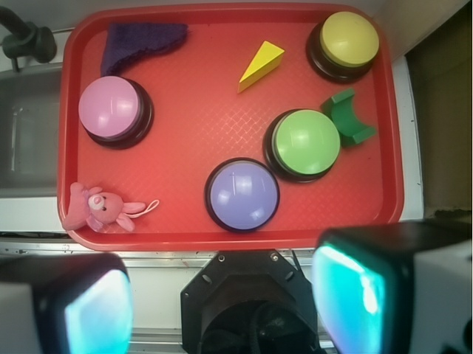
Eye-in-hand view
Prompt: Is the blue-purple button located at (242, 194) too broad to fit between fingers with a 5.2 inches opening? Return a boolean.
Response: False

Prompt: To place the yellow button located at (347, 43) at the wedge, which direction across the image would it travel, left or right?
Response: Left.

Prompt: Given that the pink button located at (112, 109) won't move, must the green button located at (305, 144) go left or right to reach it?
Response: Left.

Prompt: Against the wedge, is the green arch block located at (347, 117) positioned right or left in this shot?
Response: Right.

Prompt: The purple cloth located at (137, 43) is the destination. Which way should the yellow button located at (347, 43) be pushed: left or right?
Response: Left.

